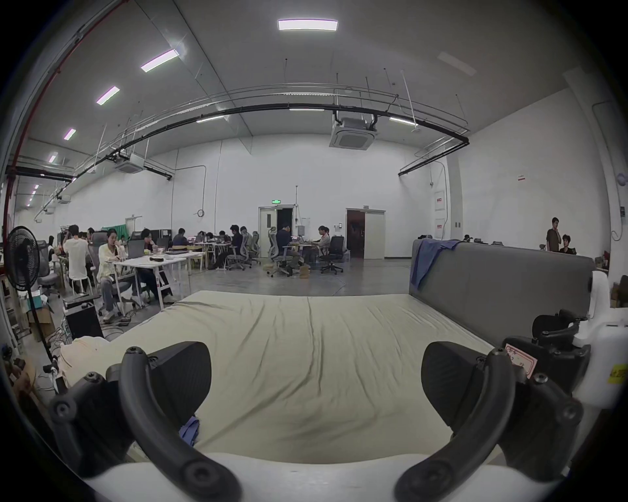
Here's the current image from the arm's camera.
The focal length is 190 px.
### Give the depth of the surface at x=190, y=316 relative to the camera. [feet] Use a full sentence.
The camera sees the surface at x=190, y=316 at a depth of 3.3 feet.

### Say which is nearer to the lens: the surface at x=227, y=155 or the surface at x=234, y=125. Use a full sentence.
From the camera's viewpoint, the closer of the surface at x=227, y=155 and the surface at x=234, y=125 is the surface at x=234, y=125.

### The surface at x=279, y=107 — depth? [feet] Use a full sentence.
The distance from the camera to the surface at x=279, y=107 is 10.0 feet.

